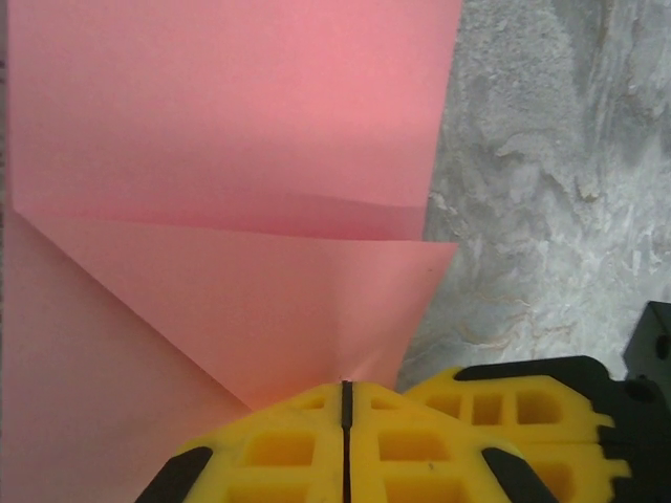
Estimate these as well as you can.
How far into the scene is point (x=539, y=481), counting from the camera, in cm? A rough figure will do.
5 cm
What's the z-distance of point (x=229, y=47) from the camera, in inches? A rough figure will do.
3 in
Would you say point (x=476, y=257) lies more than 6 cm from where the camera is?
Yes
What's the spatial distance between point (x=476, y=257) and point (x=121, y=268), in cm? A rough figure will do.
12 cm
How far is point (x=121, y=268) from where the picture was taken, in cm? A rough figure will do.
7 cm
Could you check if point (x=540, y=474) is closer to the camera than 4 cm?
No
